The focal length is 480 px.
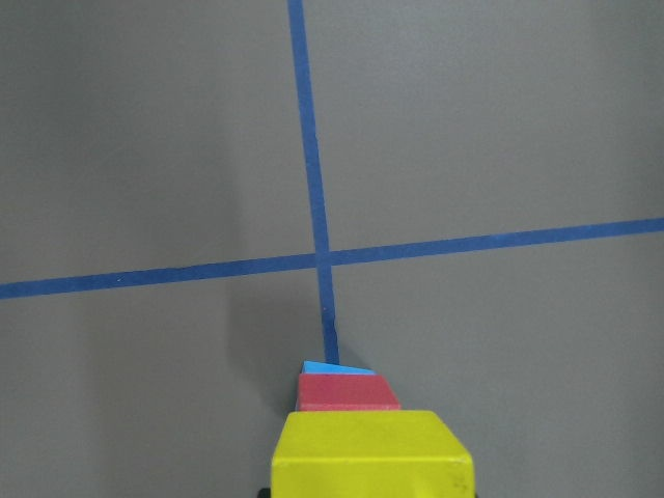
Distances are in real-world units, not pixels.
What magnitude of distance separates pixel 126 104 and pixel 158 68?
31 mm

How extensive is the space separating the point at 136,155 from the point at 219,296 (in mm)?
109

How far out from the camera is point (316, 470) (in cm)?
14.9

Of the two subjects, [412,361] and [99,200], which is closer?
[99,200]

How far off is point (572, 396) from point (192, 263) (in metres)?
0.290

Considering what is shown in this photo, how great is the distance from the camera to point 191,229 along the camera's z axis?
325mm

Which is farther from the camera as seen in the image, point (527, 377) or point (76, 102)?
point (527, 377)

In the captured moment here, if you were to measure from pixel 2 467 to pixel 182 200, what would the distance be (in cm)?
21.7

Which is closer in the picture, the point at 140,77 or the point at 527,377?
the point at 140,77

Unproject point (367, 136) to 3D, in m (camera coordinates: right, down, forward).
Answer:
(0.025, -0.079, 0.331)

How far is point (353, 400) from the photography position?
0.856 feet

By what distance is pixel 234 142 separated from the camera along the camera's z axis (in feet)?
1.062

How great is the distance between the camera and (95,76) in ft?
1.029

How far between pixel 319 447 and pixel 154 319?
0.205 meters

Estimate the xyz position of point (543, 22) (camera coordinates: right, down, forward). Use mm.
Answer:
(148, -160, 336)

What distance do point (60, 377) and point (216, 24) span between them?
25.7 centimetres

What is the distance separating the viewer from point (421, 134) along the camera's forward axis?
33.4 cm

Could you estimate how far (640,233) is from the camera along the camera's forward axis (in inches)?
13.85

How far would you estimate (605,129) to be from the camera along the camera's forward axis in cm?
34.5

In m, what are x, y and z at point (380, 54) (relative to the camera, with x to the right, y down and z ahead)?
(0.033, -0.134, 0.328)

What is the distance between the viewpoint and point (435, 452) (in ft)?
0.511
